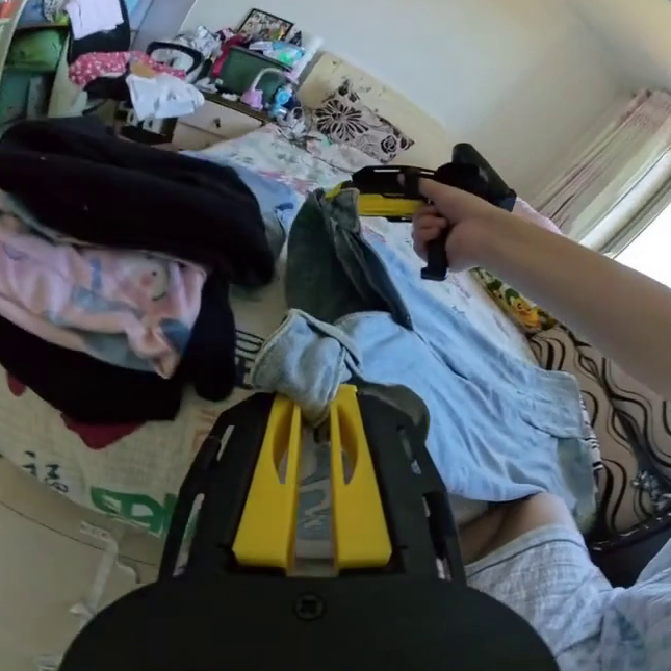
Q1. is the spot at pixel 251,516 more distant from the lens than the spot at pixel 73,516
A1. no

Q2. Checking: how far is the spot at pixel 251,516 from the spot at pixel 73,516?
A2. About 73.1 centimetres apart.

Q3. Please report the distance between the lens and the spot at pixel 76,457.
A3. About 20.5 centimetres from the camera.

Q4. How far into the scene is the spot at pixel 117,478, counting from the camera?
A4. It's 22.9 centimetres away.

